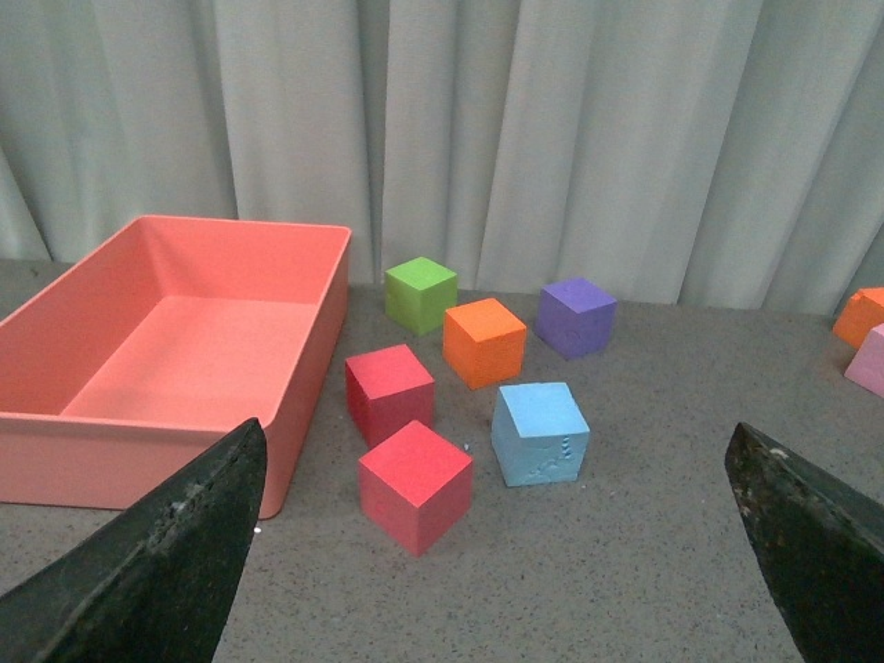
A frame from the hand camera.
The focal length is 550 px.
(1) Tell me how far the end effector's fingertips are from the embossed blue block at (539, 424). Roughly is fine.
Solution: 34 centimetres
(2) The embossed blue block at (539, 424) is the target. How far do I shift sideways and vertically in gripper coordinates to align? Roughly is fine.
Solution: 7 centimetres right; 21 centimetres down
